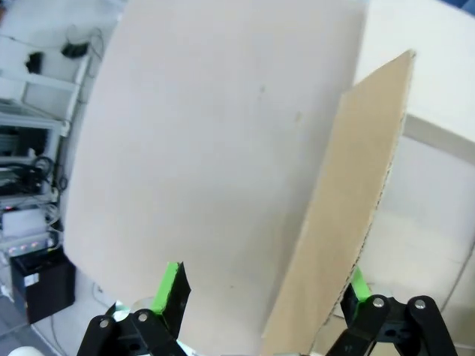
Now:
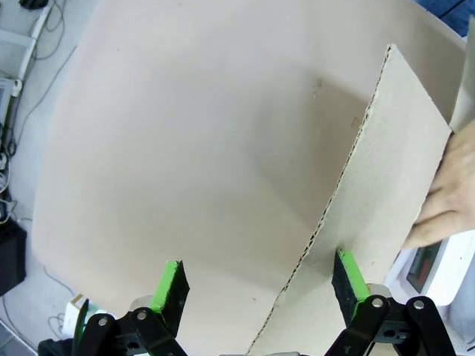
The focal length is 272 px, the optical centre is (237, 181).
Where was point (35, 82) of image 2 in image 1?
[82, 124]
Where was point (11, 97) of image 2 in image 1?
[60, 137]
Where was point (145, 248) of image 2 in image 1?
[143, 241]
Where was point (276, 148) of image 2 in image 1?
[232, 148]
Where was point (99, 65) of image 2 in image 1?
[108, 101]
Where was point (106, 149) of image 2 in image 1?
[115, 163]
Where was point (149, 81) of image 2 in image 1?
[141, 109]
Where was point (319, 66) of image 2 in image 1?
[261, 76]
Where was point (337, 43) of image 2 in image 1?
[276, 54]
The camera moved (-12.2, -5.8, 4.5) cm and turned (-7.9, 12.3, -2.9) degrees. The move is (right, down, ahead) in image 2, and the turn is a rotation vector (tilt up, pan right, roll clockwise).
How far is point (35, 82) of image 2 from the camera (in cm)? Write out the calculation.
Same point in image 1: (82, 124)
Lens distortion: too large to triangulate
Estimated depth ~ 118.9 cm
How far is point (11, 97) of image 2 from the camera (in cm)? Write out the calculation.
Same point in image 1: (60, 137)
Lens distortion: too large to triangulate
Estimated depth ~ 122.0 cm
